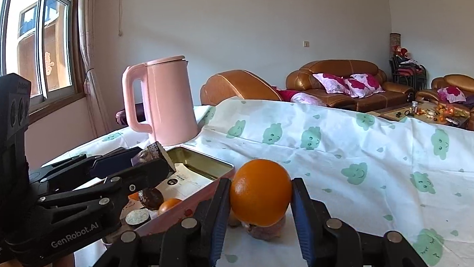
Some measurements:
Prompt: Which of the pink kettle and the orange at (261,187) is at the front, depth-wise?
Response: orange

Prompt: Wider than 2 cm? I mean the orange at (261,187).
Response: Yes.

